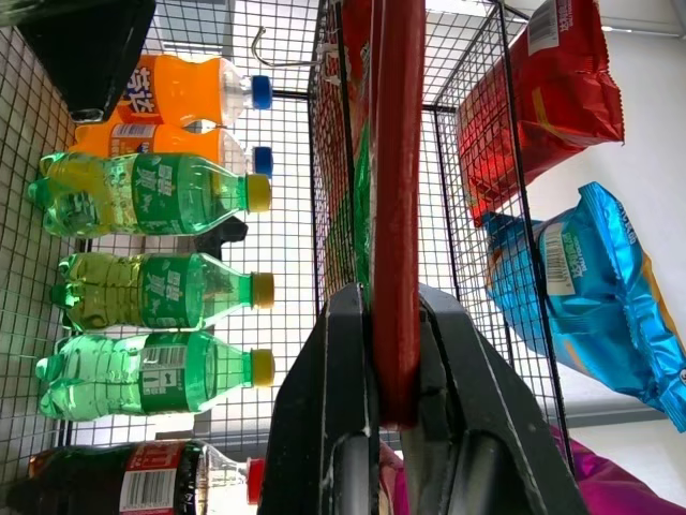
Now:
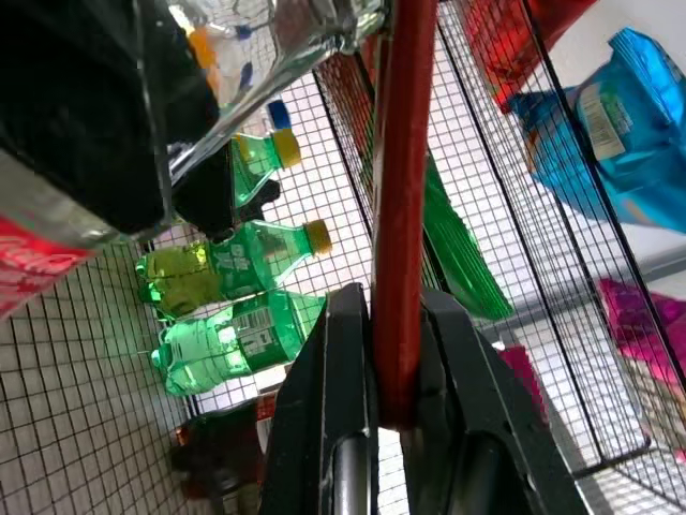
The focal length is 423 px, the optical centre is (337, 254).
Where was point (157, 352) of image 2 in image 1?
[45, 361]
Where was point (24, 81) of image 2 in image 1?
out of view
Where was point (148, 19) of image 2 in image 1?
moved
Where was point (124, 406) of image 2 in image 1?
out of view
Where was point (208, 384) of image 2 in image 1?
[90, 413]
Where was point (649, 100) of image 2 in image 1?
[604, 252]
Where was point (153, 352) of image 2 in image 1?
[41, 360]
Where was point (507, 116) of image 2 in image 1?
[477, 230]
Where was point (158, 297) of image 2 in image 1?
[71, 302]
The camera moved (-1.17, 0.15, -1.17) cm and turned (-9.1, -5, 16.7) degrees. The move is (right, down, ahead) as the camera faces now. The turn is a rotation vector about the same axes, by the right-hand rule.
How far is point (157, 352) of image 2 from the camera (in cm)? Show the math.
In image 1: (45, 361)
Lens distortion: small
Corrected for the turn = (45, 361) rotated by (9.1, 5, -16.7) degrees = (135, 356)
Shift in x = 135 - 157 = -22 px
Pixels from centre = 135 - 337 = -202 px
Depth = (focal length · move right - pixels from centre · move ahead) / shift = (423 · (-1.17) - (-202) · (-1.17)) / (-22) = (-494.91 - 236.34) / (-22) = -731.25 / (-22) = 33.2 cm
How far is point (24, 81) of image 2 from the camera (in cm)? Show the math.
In image 1: out of view, so can't triangulate
Estimated depth ≈ 4.8 cm
